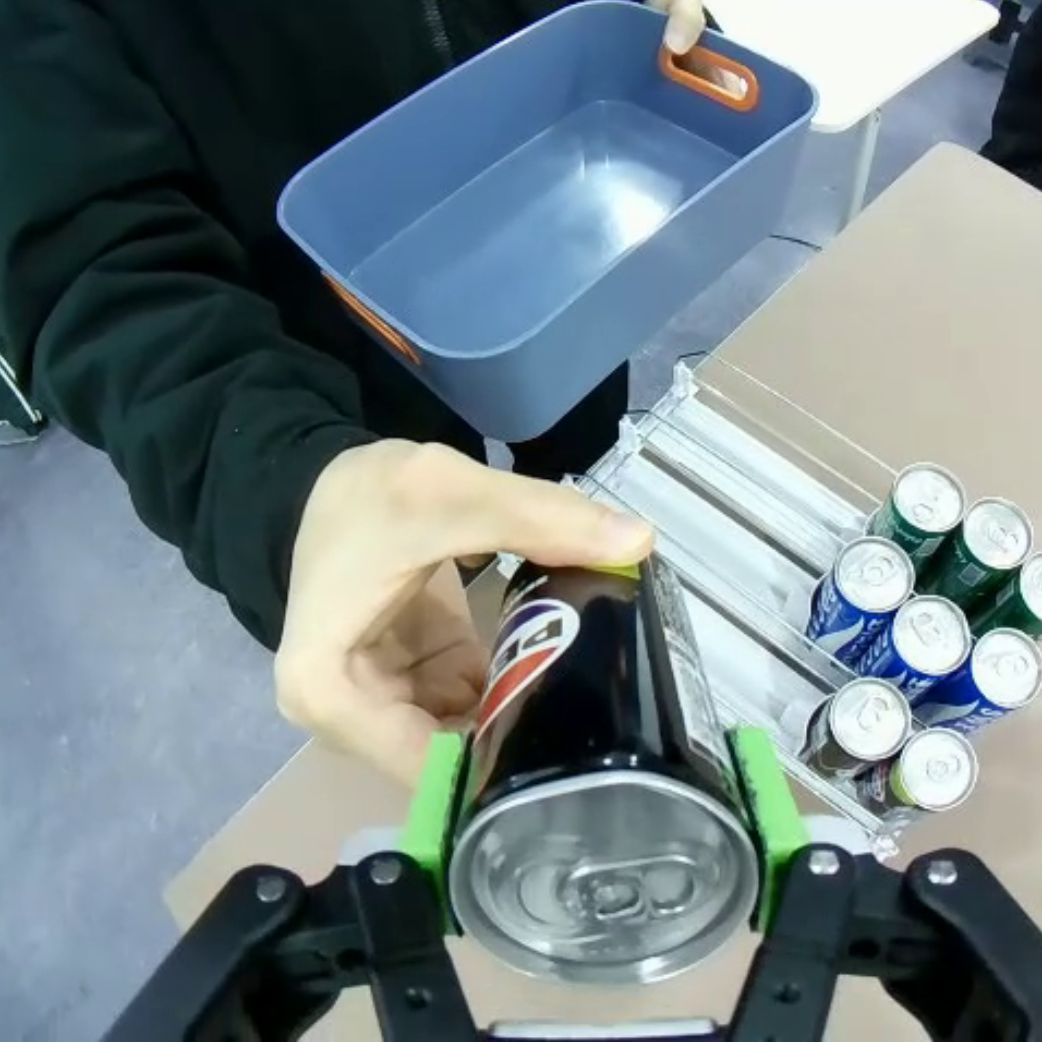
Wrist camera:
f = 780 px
[request] How wide is the dark can seen at 604,857, so I know how far to open the claw? Reply in plain English.
[reply] roughly 4 cm
[request] Between the blue bin seen at 530,212 and the dark can seen at 604,857, what's the distance? Reply in plain English.
[reply] It comes to 46 cm.
[request] What's the camera depth reading for the blue bin seen at 530,212? Reply in plain English.
[reply] Looks like 49 cm.
[request] What's the z-distance of the dark can seen at 604,857 from the camera? Reply in plain English.
[reply] Close to 11 cm.
